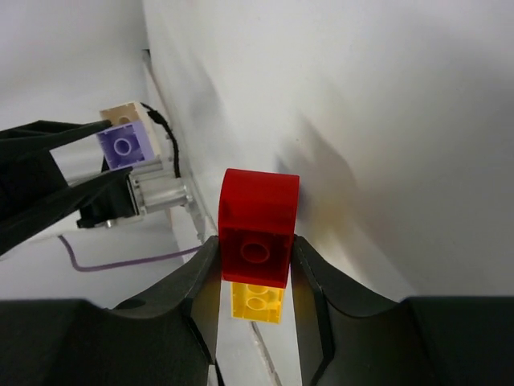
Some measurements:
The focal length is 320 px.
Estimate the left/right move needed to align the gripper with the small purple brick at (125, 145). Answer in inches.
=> To line the gripper up with the small purple brick at (125, 145), it needs to move 4.1 inches left.
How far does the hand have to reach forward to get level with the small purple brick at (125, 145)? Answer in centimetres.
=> The approach depth from the fingertips to the small purple brick at (125, 145) is about 11.3 centimetres.
